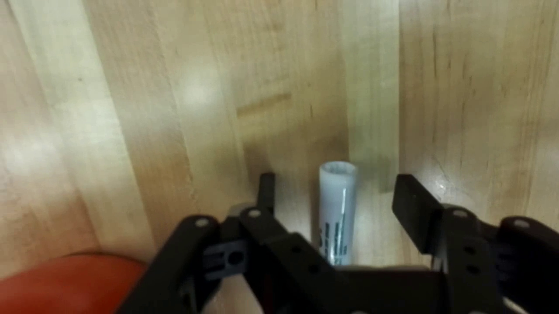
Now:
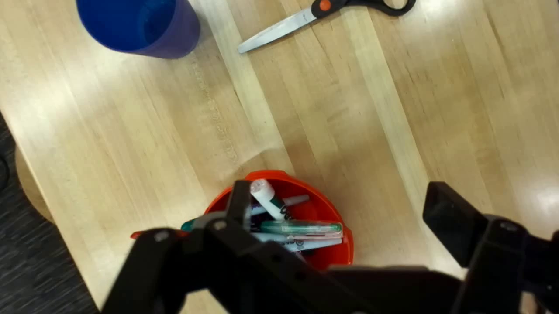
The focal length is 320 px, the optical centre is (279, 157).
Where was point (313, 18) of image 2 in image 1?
out of view
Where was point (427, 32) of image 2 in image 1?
out of view
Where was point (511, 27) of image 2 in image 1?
out of view
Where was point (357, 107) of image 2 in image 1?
[309, 90]
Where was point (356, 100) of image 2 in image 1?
[312, 75]
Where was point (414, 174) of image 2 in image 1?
[378, 244]
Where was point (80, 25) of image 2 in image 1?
out of view
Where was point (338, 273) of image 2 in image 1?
on the gripper
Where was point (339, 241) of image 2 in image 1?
out of view
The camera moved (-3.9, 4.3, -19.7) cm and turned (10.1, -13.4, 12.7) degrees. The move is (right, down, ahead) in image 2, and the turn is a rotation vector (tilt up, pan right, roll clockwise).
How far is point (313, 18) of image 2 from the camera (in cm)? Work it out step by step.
Same point in image 1: out of view, so can't triangulate
Depth by eye ≈ 32.7 cm
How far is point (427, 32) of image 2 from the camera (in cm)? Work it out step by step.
Same point in image 1: out of view, so can't triangulate
Depth by eye ≈ 33.0 cm
